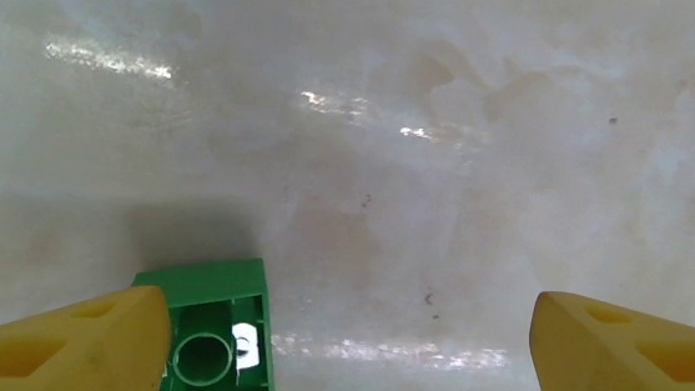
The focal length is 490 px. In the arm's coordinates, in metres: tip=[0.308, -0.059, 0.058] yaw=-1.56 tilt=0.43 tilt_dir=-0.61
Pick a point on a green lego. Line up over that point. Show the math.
Green lego: pixel (217, 386)
Going straight down, the gripper lands at: (308, 242)
Offset right in the picture ≈ -0.025 m
Offset up in the picture ≈ -0.027 m
Picture right, in the arm's axes = (cos(yaw), sin(yaw)) = (cos(-1.56), sin(-1.56)) = (0.011, -1.000)
Picture up, in the arm's axes = (-sin(yaw), cos(yaw)) = (1.000, 0.011)
Move = offset right * picture right + offset up * picture up = -0.025 * (0.011, -1.000) + (-0.027) * (1.000, 0.011) = (-0.027, 0.025) m
New position = tip + move = (0.308, -0.059) + (-0.027, 0.025) = (0.281, -0.034) m
Distance to move = sqrt((-0.027)^2 + 0.025^2) = 0.037 m
Lined up already (within 0.02 m)? 0.037 >= 0.02, so no
